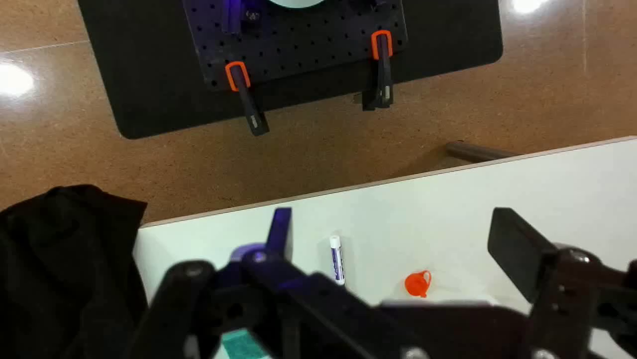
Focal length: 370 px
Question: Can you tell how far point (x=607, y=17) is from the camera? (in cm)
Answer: 146

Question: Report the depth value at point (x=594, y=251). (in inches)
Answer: 29

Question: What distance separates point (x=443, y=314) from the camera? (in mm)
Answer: 93

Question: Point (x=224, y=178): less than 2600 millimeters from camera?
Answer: Yes

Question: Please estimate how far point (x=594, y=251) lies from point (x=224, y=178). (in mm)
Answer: 1143

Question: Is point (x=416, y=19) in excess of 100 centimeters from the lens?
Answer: No

